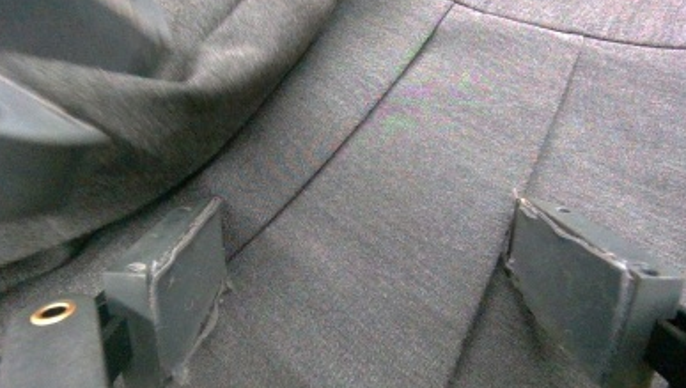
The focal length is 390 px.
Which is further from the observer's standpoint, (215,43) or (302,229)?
(215,43)

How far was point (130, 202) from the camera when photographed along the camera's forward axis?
100 mm

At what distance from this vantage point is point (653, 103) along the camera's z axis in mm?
125

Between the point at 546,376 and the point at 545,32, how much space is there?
0.120 metres

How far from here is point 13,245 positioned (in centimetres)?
9.0

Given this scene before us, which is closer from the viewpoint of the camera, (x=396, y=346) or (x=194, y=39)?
(x=396, y=346)

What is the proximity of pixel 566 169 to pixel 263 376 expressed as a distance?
0.097 m

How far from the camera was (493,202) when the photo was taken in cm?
9.9

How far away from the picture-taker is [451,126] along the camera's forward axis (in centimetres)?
12.3

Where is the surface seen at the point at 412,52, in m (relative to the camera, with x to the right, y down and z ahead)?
(0.025, -0.052, 0.141)

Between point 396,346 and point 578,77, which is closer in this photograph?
point 396,346

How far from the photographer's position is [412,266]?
92mm

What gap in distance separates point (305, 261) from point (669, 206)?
99 millimetres

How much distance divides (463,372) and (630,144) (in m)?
0.090

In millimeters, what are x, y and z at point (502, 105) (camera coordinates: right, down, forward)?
(52, -29, 127)

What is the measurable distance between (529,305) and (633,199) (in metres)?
0.053

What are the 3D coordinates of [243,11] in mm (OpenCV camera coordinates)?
(-36, -67, 139)

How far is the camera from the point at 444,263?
0.092 metres

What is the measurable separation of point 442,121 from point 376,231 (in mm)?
49

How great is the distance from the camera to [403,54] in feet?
0.461

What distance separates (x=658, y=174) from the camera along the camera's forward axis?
0.113m
